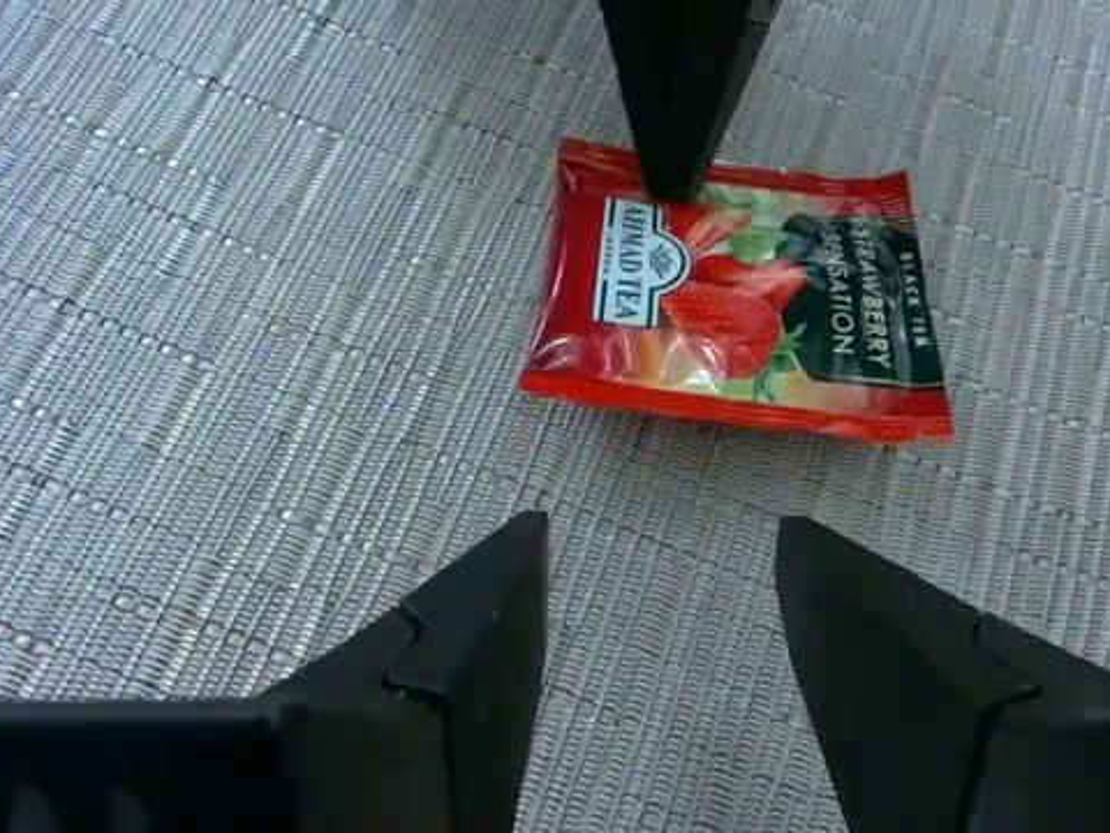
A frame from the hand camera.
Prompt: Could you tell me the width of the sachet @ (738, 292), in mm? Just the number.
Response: 76

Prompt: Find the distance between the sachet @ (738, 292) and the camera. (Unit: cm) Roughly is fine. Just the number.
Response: 14

